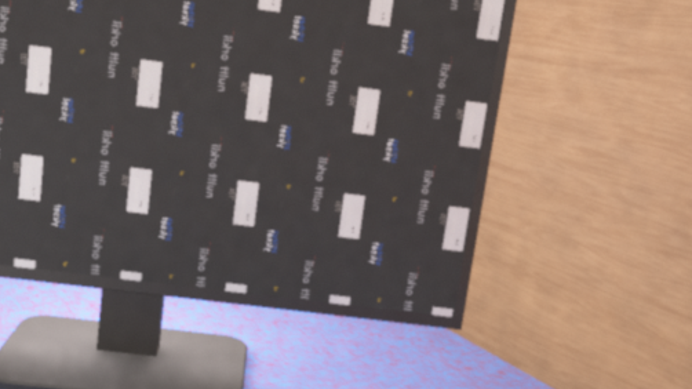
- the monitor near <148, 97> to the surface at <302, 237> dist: 0.182 m.
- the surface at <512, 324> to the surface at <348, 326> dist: 0.371 m.
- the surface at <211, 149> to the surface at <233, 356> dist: 0.206 m.
